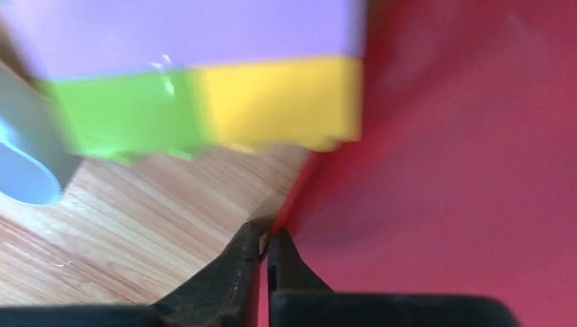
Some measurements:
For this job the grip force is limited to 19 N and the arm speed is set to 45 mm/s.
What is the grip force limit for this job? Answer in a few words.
19 N
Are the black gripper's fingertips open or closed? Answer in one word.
Closed
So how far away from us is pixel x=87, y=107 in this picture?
It's about 3.3 inches away.
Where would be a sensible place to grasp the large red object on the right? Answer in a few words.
By its thin edge
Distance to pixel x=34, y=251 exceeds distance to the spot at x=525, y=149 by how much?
About 0.9 inches.
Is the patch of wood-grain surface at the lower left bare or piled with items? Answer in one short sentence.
That patch of wood-grain surface is bare.
